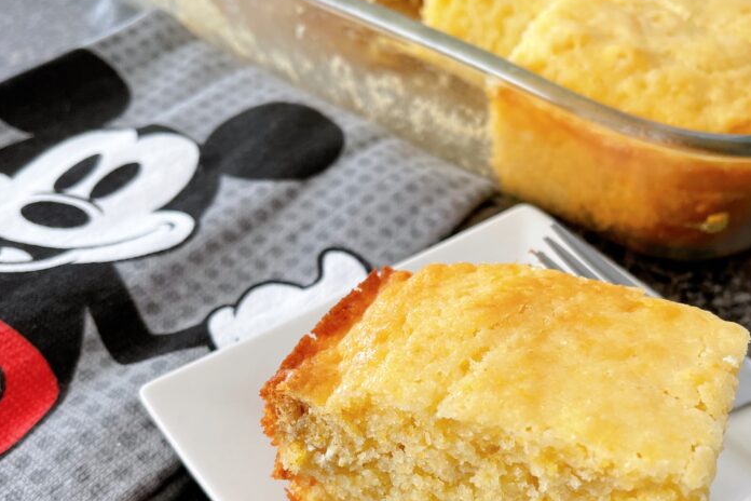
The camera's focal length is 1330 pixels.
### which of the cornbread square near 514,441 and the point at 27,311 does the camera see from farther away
point at 27,311

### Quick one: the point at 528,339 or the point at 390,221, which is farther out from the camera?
point at 390,221

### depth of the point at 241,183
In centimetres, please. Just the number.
32

